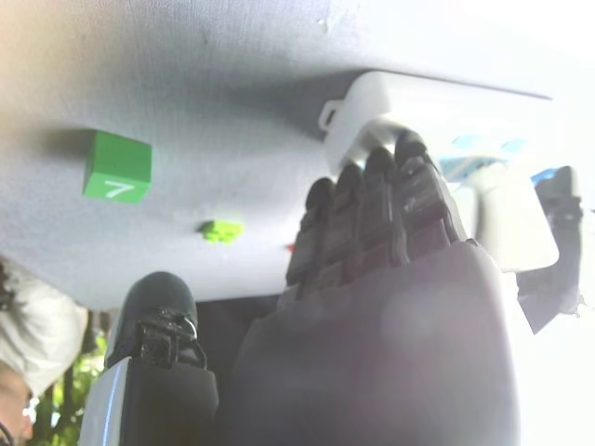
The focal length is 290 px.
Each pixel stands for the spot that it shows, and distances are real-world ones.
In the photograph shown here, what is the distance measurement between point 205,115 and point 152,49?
6.0cm

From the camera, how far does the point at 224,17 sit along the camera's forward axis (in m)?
0.157

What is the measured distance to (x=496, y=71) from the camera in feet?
0.767

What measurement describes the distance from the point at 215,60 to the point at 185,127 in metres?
0.068

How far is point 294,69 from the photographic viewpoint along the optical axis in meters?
0.198

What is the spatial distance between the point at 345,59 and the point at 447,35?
7.2 centimetres

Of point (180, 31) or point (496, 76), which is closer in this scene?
point (180, 31)

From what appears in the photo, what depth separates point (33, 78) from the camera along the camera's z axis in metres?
0.165

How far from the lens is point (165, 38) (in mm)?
161

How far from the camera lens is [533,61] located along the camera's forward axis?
230 mm

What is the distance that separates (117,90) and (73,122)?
48mm

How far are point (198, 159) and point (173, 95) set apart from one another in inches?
3.04

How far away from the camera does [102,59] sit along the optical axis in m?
0.165

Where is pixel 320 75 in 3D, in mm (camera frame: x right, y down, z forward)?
(2, -107, 207)

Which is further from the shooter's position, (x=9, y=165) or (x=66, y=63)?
(x=9, y=165)

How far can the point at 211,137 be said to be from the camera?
246 mm

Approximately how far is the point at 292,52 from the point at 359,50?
0.148ft

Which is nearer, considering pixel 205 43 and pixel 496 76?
pixel 205 43

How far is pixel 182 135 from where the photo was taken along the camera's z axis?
235mm

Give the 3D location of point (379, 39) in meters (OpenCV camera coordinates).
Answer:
(0.041, -0.122, 0.188)

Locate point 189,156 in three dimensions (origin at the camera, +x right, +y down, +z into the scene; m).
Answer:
(-0.116, -0.062, 0.263)
